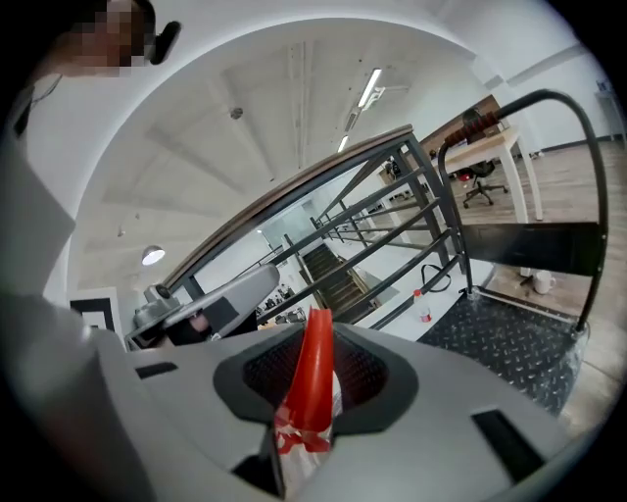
(1) Pixel (x=293, y=124) — depth? Measure in metres.
Solution: Approximately 3.23 m.
(2) Give me the direct distance from pixel (x=355, y=194) to pixel (x=334, y=160). Measure in metres.
Solution: Close to 6.07 m.
(3) Looking at this photo, what's the depth of pixel (x=355, y=194)? Measure in metres.
Solution: Pixel (x=355, y=194) sits about 6.01 m away.
(4) Work out how far pixel (x=211, y=266) is from the camera's viewpoint. Measure in metres.
Solution: It's roughly 5.98 m from the lens.
(5) Can you see whether pixel (x=243, y=157) or pixel (x=259, y=194) is farther from the camera?
Solution: Pixel (x=259, y=194) lies farther out.
